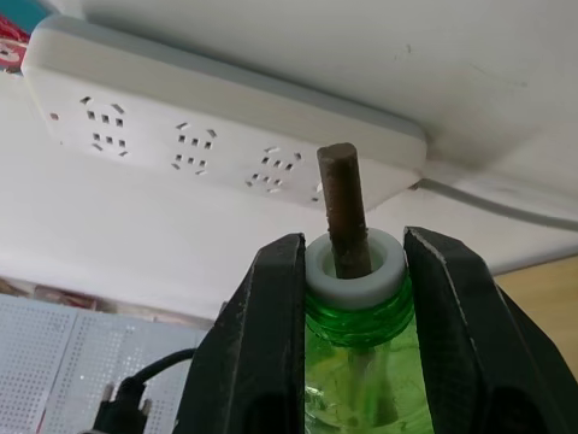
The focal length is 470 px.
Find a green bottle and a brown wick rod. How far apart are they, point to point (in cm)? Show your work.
Green bottle: at (367, 415), depth ≈ 9.5 cm
Brown wick rod: at (337, 160), depth ≈ 8.5 cm
Difference across the image ≈ 5.1 cm
Depth difference = 9.5 − 8.5 = 1.0 cm
Total distance = √(difference across the image² + depth difference²) = √(5.1² + 1.0²) = 5.2 cm
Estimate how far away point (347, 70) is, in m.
0.214
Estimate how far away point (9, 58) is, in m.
0.243
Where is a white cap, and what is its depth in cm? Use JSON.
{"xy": [370, 291], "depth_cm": 8.6}
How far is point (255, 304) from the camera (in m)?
0.071
